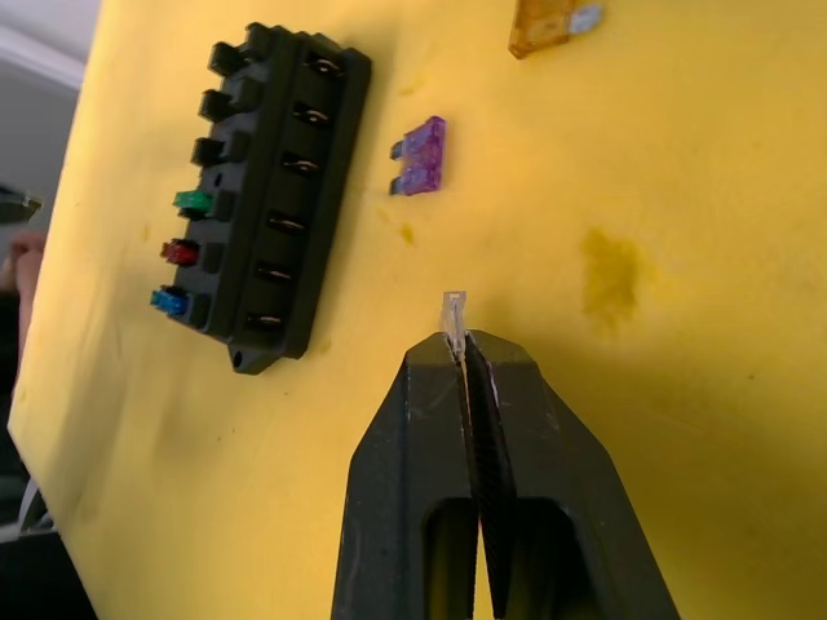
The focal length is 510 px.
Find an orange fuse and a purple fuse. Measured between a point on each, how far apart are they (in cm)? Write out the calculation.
Orange fuse: pixel (551, 27), depth ≈ 10.7 cm
Purple fuse: pixel (421, 156), depth ≈ 12.9 cm
Difference across the image ≈ 3.4 cm
Depth difference = 12.9 - 10.7 = 2.2 cm
Total distance = √(difference across the image² + depth difference²) = √(3.4² + 2.2²) = 4.0 cm
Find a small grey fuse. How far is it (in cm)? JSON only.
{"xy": [452, 315], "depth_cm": 10.6}
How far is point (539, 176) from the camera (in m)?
0.106
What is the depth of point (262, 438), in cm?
16.4
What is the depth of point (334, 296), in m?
0.150
